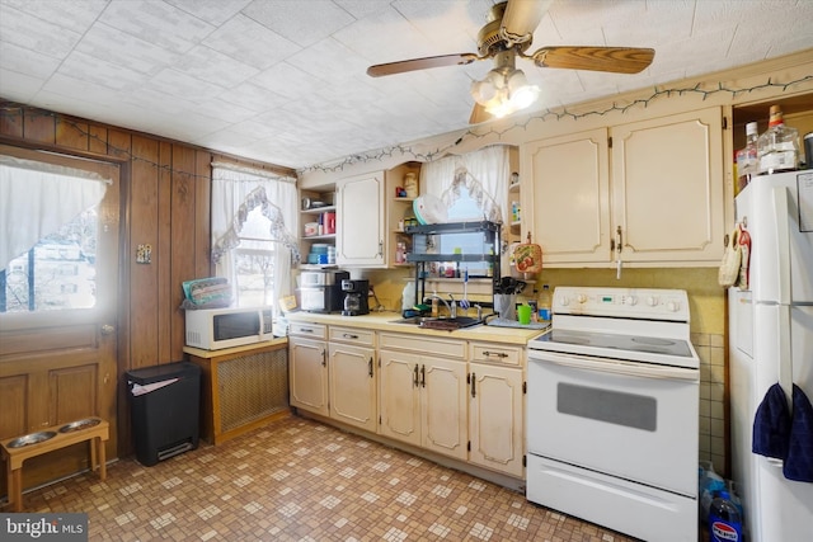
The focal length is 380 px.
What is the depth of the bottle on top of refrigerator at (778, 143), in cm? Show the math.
Edge pixels: (776, 105), (777, 172)
Actual size ≈ 25.7 cm
Size in pixels = √((777 − 776)² + (172 − 105)²) = 67 px
Distance from the camera = focal length × actual size / size in pixels = 380 × 25.7 / 67 = 145.8 cm
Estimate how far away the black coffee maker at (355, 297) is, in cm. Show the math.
Edge pixels: (356, 279), (356, 315)
Actual size ≈ 31.4 cm
Size in pixels = 315 − 279 = 36 px
Distance from the camera = focal length × actual size / size in pixels = 380 × 31.4 / 36 = 331.4 cm
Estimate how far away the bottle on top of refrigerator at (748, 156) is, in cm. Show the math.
Edge pixels: (747, 122), (745, 186)
Actual size ≈ 28.0 cm
Size in pixels = √((747 − 745)² + (186 − 122)²) = 64 px
Distance from the camera = focal length × actual size / size in pixels = 380 × 28.0 / 64 = 166.2 cm
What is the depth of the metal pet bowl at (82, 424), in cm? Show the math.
Edge pixels: (59, 430), (101, 419)
Actual size ≈ 27.6 cm
Size in pixels = √((101 − 59)² + (430 − 419)²) = 43 px
Distance from the camera = focal length × actual size / size in pixels = 380 × 27.6 / 43 = 243.9 cm
